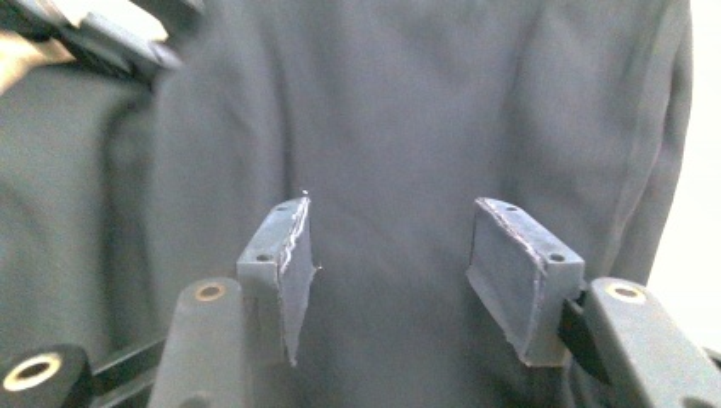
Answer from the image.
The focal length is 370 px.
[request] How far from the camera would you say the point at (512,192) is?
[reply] Approx. 134 millimetres
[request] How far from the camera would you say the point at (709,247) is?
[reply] Approx. 132 millimetres
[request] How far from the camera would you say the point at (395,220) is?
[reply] Approx. 127 millimetres
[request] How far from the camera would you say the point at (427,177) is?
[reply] Approx. 135 millimetres
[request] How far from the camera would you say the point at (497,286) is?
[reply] Approx. 87 millimetres
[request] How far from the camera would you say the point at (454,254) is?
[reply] Approx. 118 millimetres
